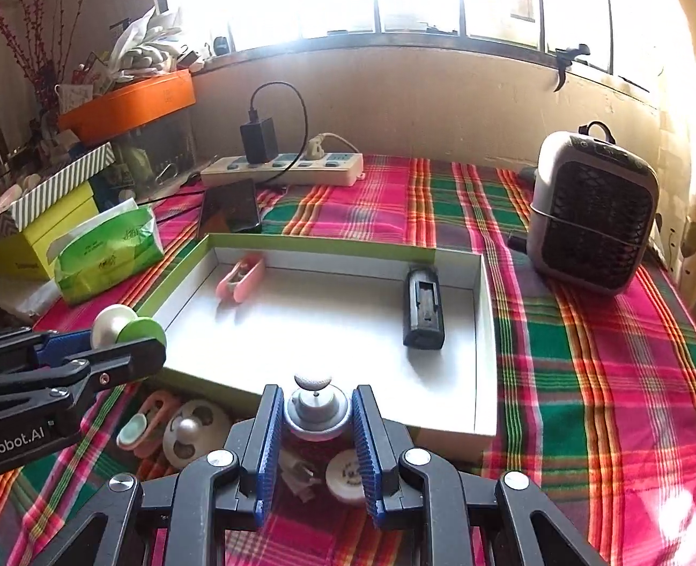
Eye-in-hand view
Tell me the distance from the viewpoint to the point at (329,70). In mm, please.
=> 489
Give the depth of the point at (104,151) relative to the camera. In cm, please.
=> 39.0
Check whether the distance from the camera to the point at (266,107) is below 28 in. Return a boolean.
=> True
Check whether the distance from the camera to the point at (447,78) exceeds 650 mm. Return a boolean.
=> False
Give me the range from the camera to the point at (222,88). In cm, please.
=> 53.4
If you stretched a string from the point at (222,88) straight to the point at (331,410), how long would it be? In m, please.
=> 0.650
